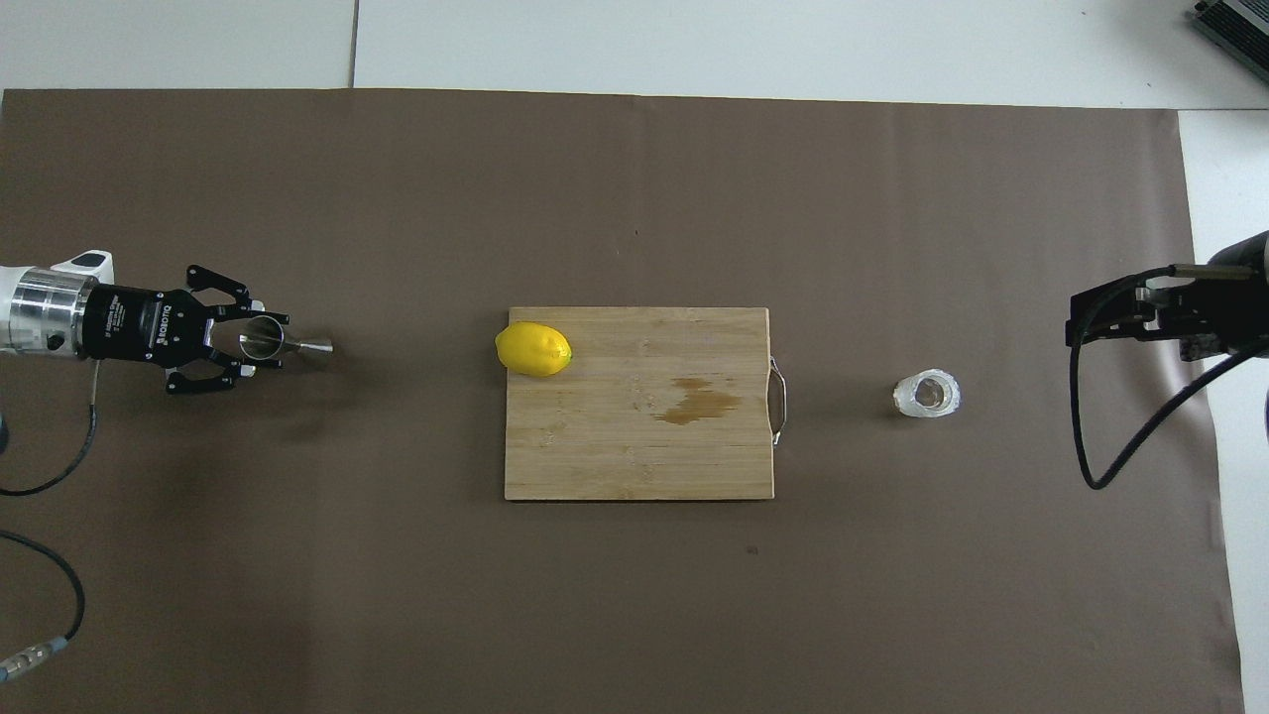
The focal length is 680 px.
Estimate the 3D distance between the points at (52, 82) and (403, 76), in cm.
48.6
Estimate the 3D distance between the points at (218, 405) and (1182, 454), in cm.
123.6
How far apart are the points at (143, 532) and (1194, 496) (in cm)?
131.5
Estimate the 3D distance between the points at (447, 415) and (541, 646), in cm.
30.7
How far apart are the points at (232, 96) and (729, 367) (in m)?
0.77
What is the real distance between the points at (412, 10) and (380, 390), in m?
0.53
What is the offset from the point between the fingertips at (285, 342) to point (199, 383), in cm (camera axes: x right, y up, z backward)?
-6.4, -4.4, 4.9
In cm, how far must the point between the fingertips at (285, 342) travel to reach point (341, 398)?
12.6
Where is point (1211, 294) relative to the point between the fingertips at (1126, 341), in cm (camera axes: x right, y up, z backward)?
-3.8, 2.6, 12.5
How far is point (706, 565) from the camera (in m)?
0.85
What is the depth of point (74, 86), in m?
0.93
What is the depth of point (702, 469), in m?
0.85
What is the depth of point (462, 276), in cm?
89.4
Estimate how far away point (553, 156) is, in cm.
92.5
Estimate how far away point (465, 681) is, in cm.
82.1
